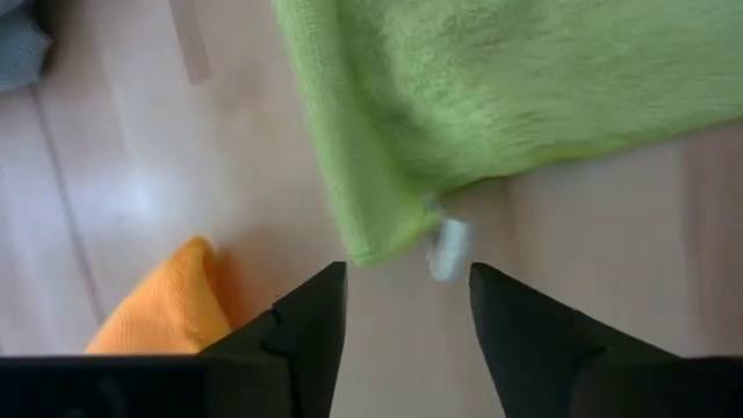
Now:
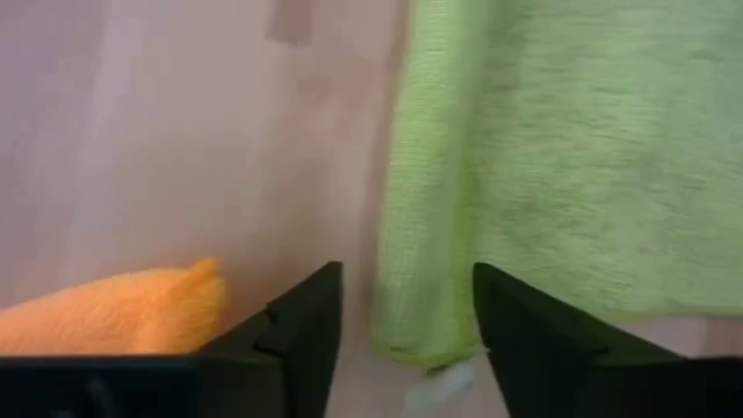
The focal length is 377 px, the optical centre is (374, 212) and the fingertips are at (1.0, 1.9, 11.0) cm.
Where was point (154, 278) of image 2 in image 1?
[163, 268]
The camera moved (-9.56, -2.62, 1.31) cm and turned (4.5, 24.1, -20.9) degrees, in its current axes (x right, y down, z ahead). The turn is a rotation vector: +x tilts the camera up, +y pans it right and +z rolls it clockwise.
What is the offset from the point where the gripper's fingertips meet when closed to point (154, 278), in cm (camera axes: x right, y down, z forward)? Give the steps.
Match in image 1: (163, 268)
Lens distortion: small
Without the rotation = (163, 268) rotated by (-4.5, -24.1, 20.9) degrees = (-151, 176)
Shift in x = -151 - 154 = -305 px
Pixels from centre = -151 - 374 = -525 px
Depth = (focal length * move right - pixels from centre * move ahead) / shift = (377 * (-9.56) - (-525) * 1.31) / (-305) = (-3604.12 - (-687.75)) / (-305) = -2916.37 / (-305) = 9.6 cm
Right of the camera = (x - centre x) * depth / focal length = (154 - 374) * 9.6 / 377 = -5.6 cm
Down from the camera = (y - centre y) * depth / focal length = (278 - 212) * 9.6 / 377 = 1.7 cm
Offset = (right, down, depth) - fingertips = (-5.6, 1.7, 9.6) - (1.0, 1.9, 11.0) = (-6.6, -0.2, -1.4) cm
Would closing now pinch that exact spot? no
